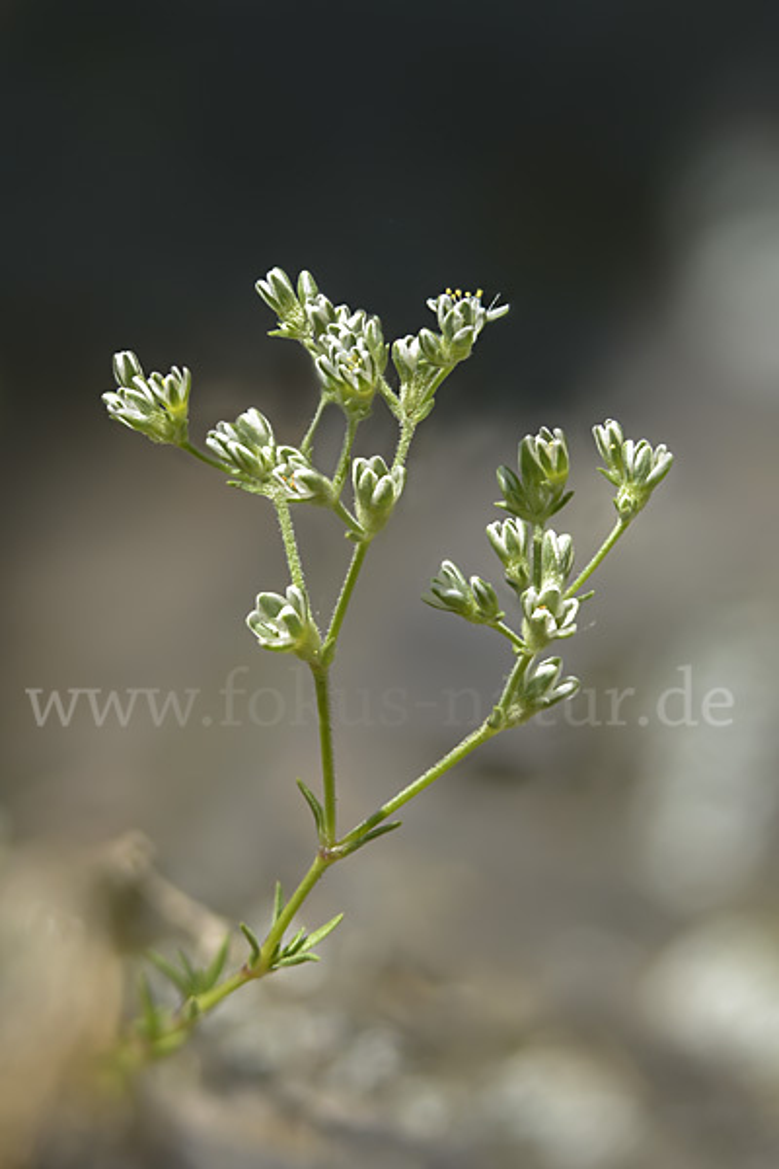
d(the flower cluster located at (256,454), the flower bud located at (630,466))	35 mm.
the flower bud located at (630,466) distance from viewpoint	145 mm.
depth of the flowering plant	137 mm.
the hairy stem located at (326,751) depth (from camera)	140 mm.
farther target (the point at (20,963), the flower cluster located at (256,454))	The point at (20,963).
